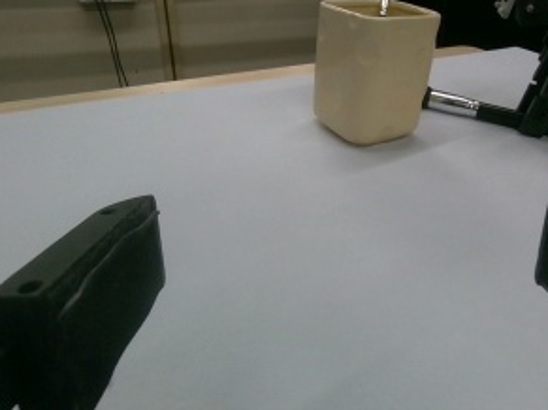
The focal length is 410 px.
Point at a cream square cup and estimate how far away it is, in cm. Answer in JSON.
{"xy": [373, 59], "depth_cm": 31.2}
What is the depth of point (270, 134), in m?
0.372
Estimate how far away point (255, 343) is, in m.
0.190
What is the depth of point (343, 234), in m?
0.260
